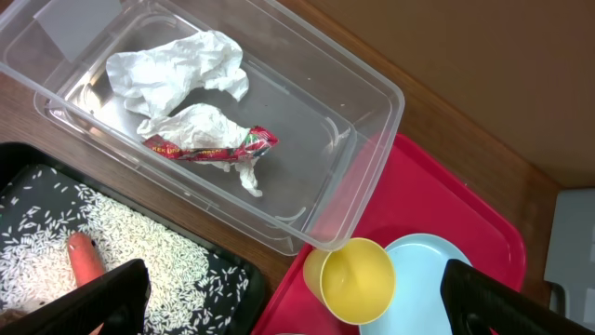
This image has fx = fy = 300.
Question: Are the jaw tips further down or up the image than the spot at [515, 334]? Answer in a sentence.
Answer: In the image, the jaw tips appear further up.

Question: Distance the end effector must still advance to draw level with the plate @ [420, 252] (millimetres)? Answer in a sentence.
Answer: The remaining forward travel before the fingers are even with the plate @ [420, 252] is 236 mm.

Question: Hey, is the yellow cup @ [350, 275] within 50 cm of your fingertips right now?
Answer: Yes.

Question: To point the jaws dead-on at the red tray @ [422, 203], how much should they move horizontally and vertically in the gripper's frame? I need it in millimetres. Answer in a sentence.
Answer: The in-plane displacement from the gripper axis to the red tray @ [422, 203] amounts to 173 mm to the right and 154 mm down.

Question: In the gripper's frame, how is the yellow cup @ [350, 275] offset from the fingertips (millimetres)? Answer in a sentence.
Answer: The TCP reaches the yellow cup @ [350, 275] after a tool-frame translation of 56 mm to the right, 173 mm down and 169 mm forward.

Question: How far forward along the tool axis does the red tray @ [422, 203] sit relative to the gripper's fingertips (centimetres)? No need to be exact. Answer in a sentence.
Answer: To be level with the red tray @ [422, 203], the gripper must still advance 28 cm.

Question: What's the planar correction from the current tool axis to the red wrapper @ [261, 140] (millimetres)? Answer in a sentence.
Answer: To center the red wrapper @ [261, 140] on the tool axis, the gripper moves 36 mm to the left and 36 mm down.

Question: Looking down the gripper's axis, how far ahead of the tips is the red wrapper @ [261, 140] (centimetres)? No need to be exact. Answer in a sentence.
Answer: The approach-axis offset between the TCP and the red wrapper @ [261, 140] is 21 cm.

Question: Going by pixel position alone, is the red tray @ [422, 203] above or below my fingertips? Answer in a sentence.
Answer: The red tray @ [422, 203] appears above the fingertips in the picture.

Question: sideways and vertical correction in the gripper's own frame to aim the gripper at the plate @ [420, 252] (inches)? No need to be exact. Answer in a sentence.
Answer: In gripper coordinates, pointing the fingers straight at the plate @ [420, 252] calls for a shift of 6 in to the right and 8 in down.

